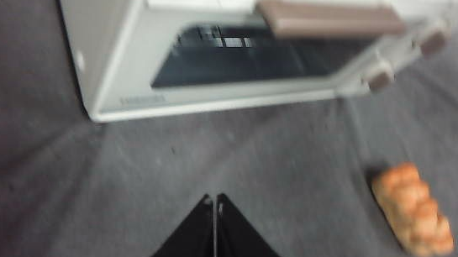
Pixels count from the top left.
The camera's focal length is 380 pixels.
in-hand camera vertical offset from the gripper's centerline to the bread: 186 millimeters down
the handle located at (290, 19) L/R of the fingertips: right
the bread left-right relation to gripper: right
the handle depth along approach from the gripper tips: 149 millimeters
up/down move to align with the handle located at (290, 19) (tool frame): 42 millimeters up
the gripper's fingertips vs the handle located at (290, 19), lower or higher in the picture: lower
